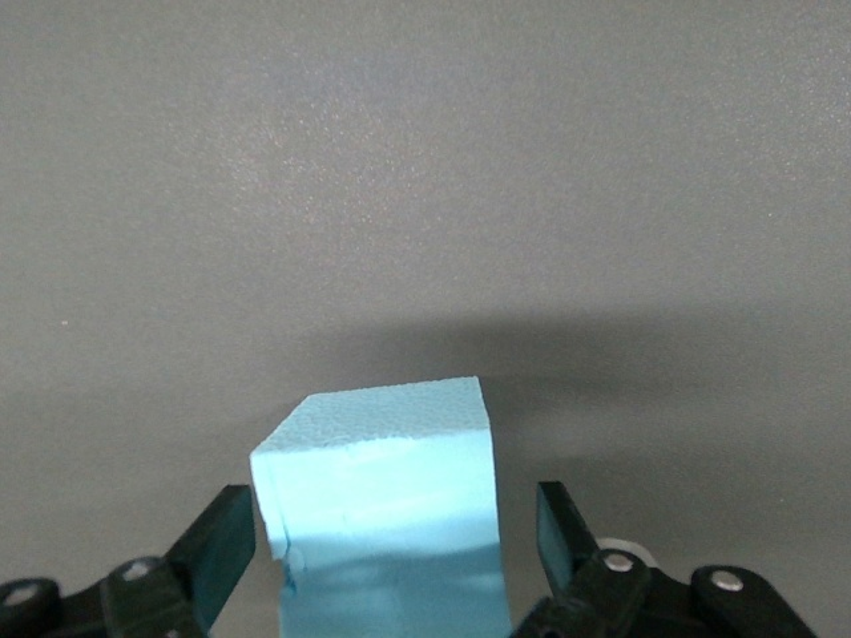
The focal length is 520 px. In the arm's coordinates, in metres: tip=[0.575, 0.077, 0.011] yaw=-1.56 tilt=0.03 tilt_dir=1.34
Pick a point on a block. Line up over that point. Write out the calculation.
Block: pixel (379, 499)
Spot straight below the gripper: (397, 519)
Offset right in the image ~ 0.001 m
Offset up in the image ~ 0.027 m
Image right, in the arm's axes = (cos(yaw), sin(yaw)) = (cos(-1.56), sin(-1.56)) = (0.011, -1.000)
Image up, in the arm's axes = (-sin(yaw), cos(yaw)) = (1.000, 0.011)
Move = offset right * image right + offset up * image up = 0.001 * (0.011, -1.000) + 0.027 * (1.000, 0.011) = (0.027, -0.001) m
Goal = tip + move = (0.575, 0.077) + (0.027, -0.001) = (0.602, 0.076) m
Length of the move = sqrt(0.027**2 + (-0.001)**2) = 0.027 m
Lined up before moving (within 0.02 m)? 0.027 >= 0.02, so no
